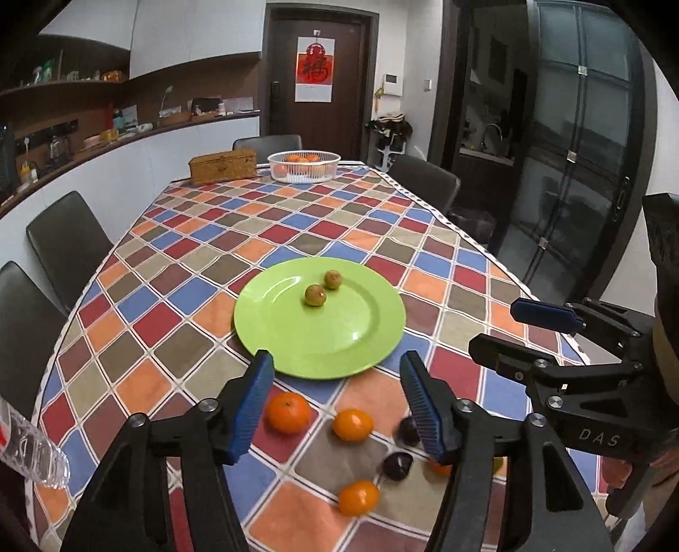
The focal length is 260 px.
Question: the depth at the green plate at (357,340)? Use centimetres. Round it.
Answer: 31 centimetres

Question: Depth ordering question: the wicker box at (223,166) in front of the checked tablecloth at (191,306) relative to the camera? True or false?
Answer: false

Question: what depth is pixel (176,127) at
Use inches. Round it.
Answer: 53 inches

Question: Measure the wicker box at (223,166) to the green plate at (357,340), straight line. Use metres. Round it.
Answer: 0.82 metres

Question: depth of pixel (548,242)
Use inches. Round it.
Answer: 40 inches

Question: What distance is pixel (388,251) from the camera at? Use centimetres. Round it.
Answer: 49 centimetres

